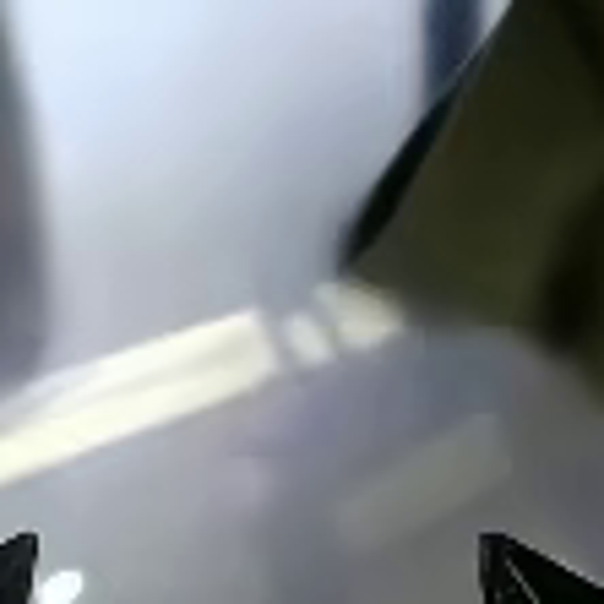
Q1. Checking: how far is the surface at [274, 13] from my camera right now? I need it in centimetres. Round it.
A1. 19 cm

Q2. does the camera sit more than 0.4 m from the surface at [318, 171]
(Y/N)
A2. N

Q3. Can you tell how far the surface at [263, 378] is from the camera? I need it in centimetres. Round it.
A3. 20 cm

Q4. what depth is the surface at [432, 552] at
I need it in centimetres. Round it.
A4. 24 cm

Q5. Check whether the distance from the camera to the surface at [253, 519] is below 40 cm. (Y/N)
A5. Y

